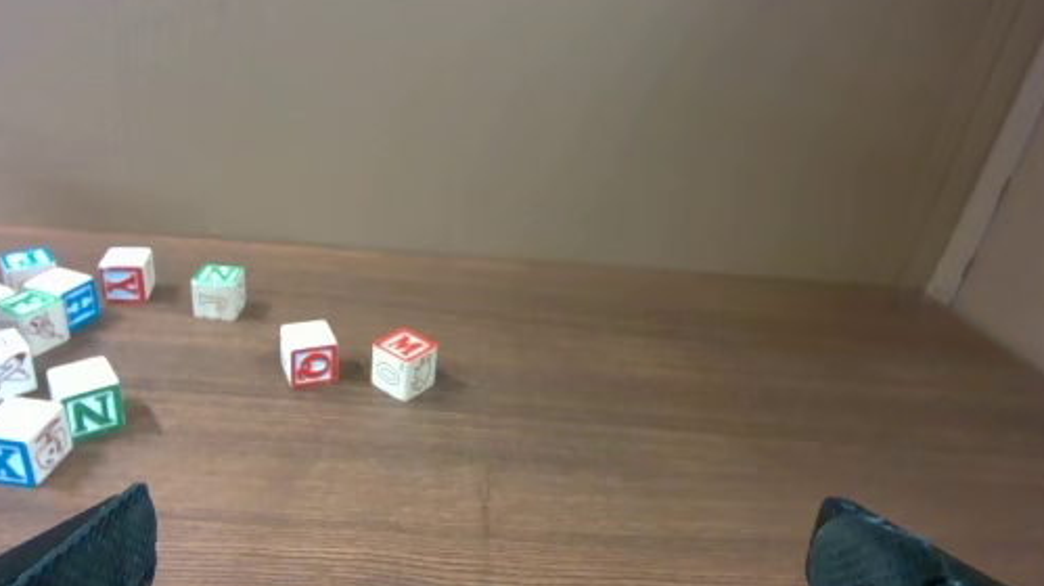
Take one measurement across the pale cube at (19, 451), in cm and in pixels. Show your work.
Real span ≈ 4.2 cm
Edge pixels: (19, 398), (19, 484)
Span in pixels = 484 - 398 = 86 px
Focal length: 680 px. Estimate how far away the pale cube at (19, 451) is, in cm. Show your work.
Distance = focal length × real span / span in pixels = 680 × 4.2 / 86 = 33.2 cm
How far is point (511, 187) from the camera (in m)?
0.616
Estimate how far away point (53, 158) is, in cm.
57.1
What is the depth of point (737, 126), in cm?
60.7
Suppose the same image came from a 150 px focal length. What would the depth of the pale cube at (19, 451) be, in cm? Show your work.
Distance = focal length × real span / span in pixels = 150 × 4.2 / 86 = 7.3 cm
